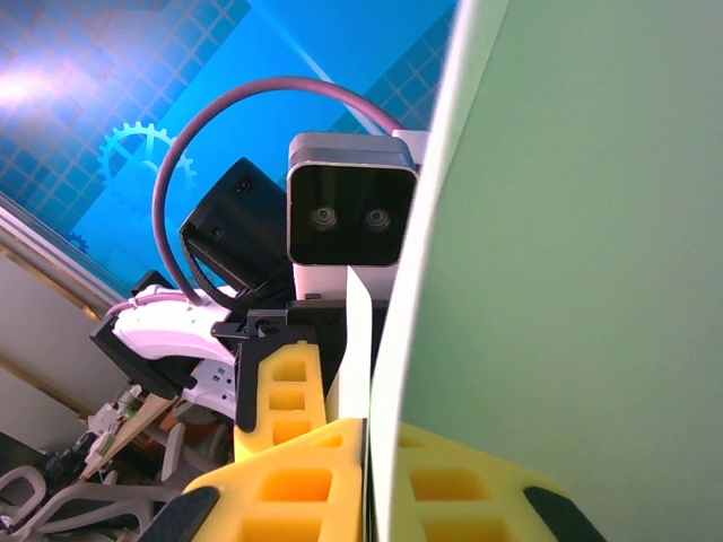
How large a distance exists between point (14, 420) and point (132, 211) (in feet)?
3.798

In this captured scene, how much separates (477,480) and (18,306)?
146.3 cm

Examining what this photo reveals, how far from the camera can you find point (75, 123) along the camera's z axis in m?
0.625

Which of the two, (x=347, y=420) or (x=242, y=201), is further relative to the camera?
(x=242, y=201)

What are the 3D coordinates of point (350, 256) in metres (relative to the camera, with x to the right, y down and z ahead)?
(-0.005, -0.007, 0.163)

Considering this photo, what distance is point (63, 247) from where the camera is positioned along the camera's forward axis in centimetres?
71.0

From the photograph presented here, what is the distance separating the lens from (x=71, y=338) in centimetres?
125.6

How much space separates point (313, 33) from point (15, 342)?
1232mm

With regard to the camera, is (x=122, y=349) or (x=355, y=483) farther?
(x=122, y=349)

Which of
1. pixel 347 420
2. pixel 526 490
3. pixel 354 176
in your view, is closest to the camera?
pixel 526 490

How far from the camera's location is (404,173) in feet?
0.462

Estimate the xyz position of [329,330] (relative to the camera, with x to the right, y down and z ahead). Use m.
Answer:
(-0.013, 0.021, 0.173)

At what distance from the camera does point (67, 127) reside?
0.627 meters

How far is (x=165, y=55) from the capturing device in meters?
0.584

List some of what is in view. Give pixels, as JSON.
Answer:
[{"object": "paper", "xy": [565, 226]}]

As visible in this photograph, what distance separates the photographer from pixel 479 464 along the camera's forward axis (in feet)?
0.225

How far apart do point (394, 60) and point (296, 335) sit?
59.7cm

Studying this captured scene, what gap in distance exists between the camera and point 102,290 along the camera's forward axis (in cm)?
73.8
